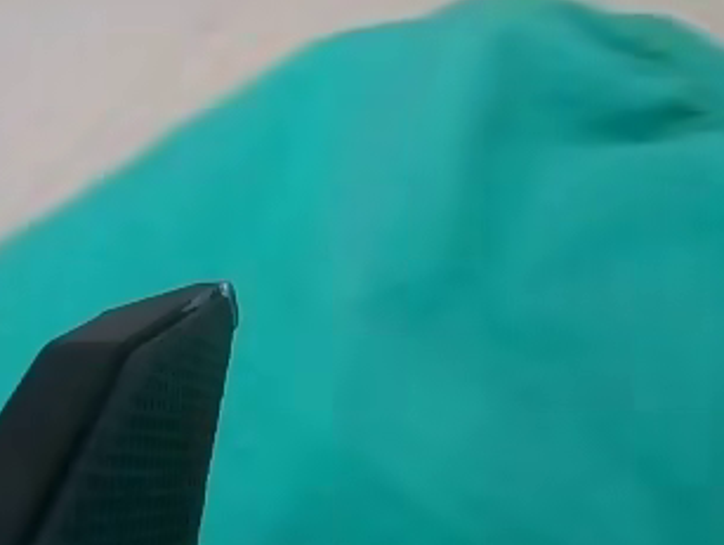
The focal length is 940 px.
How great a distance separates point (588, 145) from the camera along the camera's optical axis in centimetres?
24.2

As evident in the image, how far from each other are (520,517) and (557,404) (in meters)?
0.03

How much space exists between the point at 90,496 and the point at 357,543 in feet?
0.40

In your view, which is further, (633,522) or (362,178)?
(362,178)

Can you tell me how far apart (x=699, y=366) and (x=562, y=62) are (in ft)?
0.31

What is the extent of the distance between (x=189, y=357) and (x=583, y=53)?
0.603ft

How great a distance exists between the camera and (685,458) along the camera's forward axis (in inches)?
7.06

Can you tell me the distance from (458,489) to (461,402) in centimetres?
2.0

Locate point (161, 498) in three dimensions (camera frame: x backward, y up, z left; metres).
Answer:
(-0.083, -0.019, 0.017)

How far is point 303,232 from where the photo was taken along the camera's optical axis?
239 mm

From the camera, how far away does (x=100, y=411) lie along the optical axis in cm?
7.3

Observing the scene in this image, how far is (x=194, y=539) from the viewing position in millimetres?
95

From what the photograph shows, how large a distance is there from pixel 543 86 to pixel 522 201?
0.04m

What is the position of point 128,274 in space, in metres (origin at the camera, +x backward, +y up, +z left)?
(-0.249, 0.000, 0.059)

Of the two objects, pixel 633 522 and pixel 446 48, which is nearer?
pixel 633 522

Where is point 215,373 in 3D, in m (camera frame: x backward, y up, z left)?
(-0.101, -0.011, 0.015)

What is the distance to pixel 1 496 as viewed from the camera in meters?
0.07

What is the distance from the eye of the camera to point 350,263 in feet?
0.74

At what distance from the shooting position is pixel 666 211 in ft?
0.73

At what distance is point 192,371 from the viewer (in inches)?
3.67
